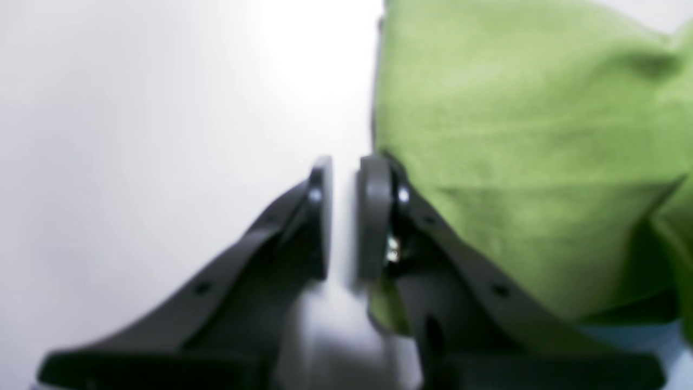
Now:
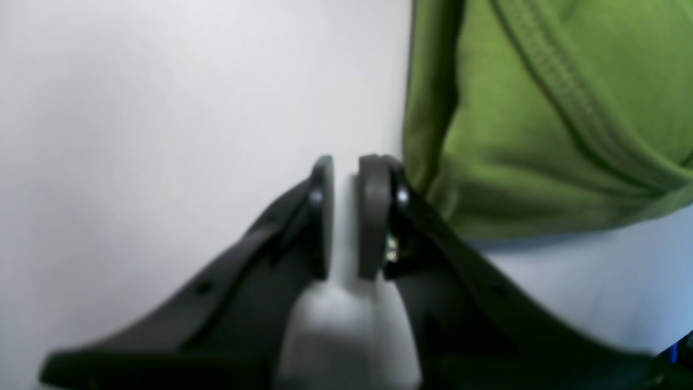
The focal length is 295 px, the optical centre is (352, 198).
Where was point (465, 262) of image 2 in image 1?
on the gripper
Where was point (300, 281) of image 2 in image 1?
on the gripper
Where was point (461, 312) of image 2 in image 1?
on the gripper
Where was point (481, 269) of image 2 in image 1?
on the gripper
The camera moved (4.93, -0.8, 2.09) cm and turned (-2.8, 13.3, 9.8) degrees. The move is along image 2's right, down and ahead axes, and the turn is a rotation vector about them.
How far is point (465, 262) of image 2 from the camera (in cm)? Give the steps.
In image 1: it moves with the camera, so can't triangulate
Depth by eye ≈ 6.8 cm
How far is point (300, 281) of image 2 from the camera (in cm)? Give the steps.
In image 1: it moves with the camera, so can't triangulate
Depth by eye ≈ 9.6 cm
